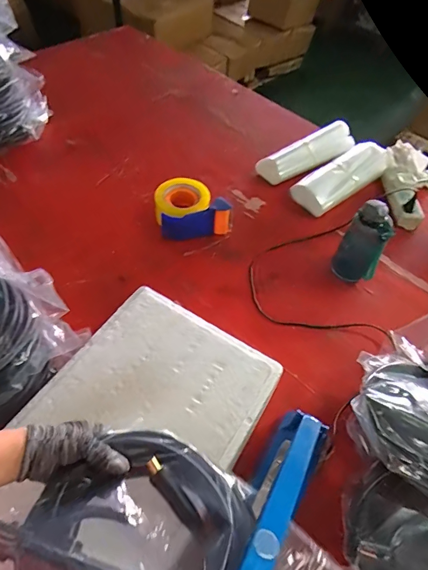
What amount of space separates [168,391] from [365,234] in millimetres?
432

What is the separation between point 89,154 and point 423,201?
2.615ft

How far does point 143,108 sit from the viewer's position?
98.9cm

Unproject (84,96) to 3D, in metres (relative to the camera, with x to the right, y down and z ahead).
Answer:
(-0.316, -0.462, 0.964)

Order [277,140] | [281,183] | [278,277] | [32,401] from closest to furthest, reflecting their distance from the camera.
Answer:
[32,401]
[278,277]
[281,183]
[277,140]

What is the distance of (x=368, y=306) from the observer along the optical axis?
2.510 feet

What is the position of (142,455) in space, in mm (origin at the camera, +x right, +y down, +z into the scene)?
(-83, 198, 459)

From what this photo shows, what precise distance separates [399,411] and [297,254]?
14.18 inches

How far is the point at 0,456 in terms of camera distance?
393mm

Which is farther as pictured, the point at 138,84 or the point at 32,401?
the point at 138,84

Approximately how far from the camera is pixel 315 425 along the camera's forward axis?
511 mm

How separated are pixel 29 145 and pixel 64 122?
103 millimetres

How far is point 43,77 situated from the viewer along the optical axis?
880 millimetres

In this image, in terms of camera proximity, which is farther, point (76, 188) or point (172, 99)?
point (172, 99)

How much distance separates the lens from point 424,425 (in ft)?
1.578

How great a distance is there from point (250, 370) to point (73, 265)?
1.261 ft

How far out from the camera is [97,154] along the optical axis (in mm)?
915

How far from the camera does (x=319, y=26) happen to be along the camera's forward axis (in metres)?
2.221

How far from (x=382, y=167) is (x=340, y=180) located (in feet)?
0.422

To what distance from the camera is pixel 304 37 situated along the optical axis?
2.119 m

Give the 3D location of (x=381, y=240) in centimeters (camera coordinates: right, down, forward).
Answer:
(29.4, -7.8, 69.3)

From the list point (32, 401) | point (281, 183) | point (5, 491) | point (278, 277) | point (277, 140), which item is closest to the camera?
point (5, 491)

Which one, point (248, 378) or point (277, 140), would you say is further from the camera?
point (277, 140)
